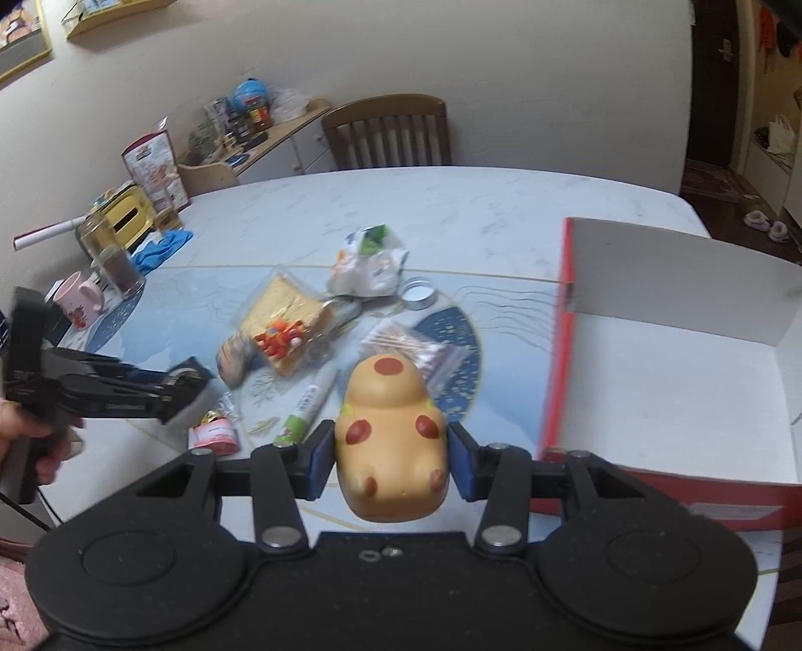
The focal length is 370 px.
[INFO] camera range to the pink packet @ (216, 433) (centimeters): 30
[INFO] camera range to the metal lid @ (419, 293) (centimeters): 39
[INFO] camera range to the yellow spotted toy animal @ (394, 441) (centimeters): 12
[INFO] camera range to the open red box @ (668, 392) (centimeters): 26
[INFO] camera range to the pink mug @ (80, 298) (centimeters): 54
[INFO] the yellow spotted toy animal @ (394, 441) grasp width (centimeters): 4
